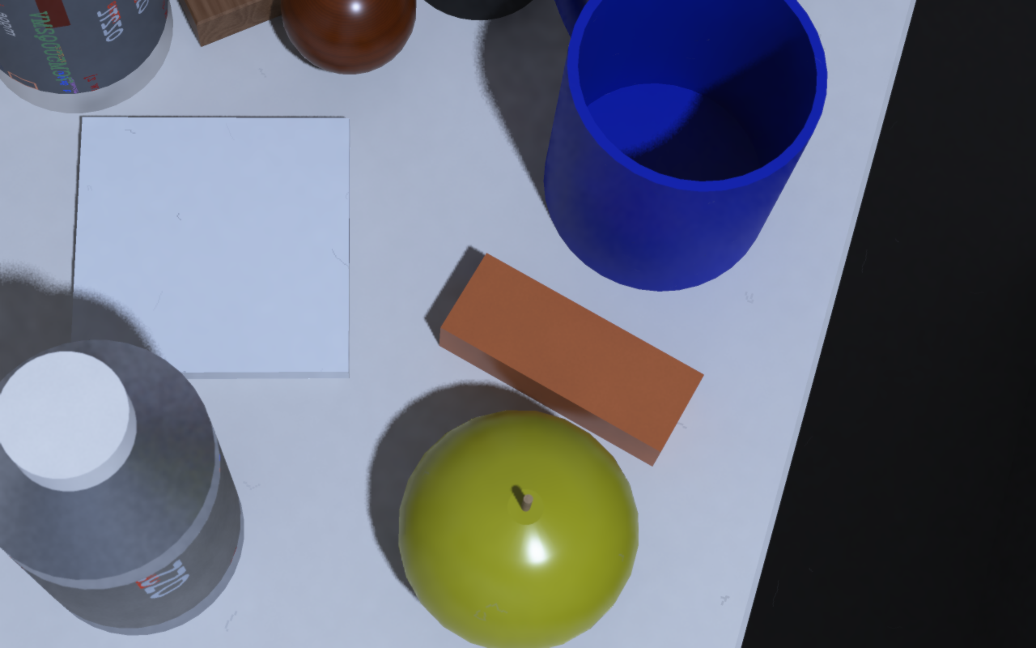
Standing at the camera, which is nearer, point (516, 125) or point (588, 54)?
point (588, 54)

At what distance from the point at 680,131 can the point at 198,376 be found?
0.172m

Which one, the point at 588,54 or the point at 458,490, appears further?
the point at 588,54

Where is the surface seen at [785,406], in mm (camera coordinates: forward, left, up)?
(580, -83, -26)

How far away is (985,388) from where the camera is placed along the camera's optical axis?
144.3 centimetres

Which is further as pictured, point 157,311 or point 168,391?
point 157,311

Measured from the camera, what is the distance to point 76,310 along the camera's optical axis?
56.7cm

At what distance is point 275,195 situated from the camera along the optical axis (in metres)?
0.582

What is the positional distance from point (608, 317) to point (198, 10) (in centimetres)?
16.2

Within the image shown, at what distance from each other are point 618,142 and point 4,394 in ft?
0.791

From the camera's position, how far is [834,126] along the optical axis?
610mm

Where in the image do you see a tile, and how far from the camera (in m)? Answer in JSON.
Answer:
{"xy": [217, 243], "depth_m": 0.576}

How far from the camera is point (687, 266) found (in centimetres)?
56.7

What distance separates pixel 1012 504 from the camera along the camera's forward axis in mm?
1385

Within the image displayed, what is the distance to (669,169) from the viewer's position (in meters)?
0.597

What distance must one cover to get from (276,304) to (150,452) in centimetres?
13.2

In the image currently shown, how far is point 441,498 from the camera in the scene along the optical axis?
507mm

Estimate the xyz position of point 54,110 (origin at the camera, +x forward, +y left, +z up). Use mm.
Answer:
(593, 148, 68)
